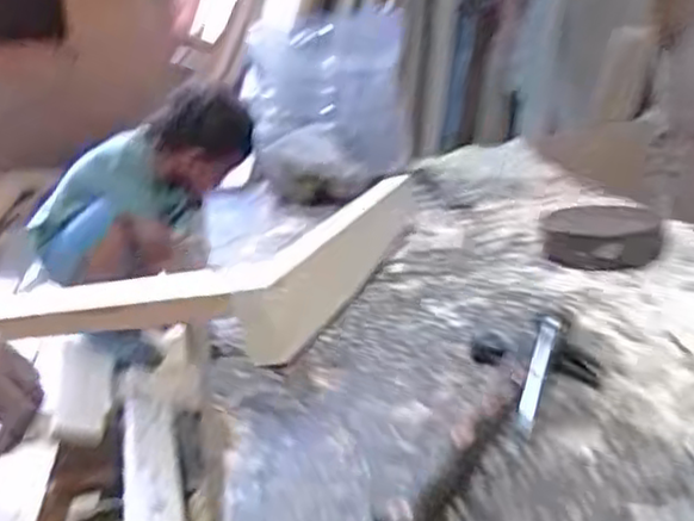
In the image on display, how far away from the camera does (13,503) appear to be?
1.345 metres

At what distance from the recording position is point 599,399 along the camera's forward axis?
0.616m

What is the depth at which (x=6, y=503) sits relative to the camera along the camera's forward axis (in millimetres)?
1323

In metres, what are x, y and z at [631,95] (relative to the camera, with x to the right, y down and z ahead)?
(0.613, -0.356, 1.813)

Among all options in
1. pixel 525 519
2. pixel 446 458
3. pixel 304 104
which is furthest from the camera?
pixel 304 104

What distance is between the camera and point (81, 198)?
1683 millimetres

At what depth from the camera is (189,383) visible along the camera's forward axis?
1728 mm

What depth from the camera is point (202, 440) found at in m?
1.597

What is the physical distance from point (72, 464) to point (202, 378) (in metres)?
0.314

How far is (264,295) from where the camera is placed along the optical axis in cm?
70.0

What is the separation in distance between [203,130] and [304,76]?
39.9 centimetres

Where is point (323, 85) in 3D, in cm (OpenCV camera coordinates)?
(-3.6, -26.8, 125.6)

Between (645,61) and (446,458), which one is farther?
(645,61)

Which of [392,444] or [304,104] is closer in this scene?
[392,444]

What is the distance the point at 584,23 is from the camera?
188.7cm

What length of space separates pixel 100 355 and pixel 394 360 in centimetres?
101.5

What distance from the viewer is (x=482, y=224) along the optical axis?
1121 millimetres

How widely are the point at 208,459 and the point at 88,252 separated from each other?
480 millimetres

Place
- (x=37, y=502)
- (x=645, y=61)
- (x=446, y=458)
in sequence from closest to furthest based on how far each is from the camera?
(x=446, y=458)
(x=37, y=502)
(x=645, y=61)

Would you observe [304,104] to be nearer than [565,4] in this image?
Yes

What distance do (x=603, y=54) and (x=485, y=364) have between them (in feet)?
4.406

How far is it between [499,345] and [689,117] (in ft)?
3.457

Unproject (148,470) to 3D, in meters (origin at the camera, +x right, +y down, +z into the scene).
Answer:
(-0.313, 0.330, 1.297)
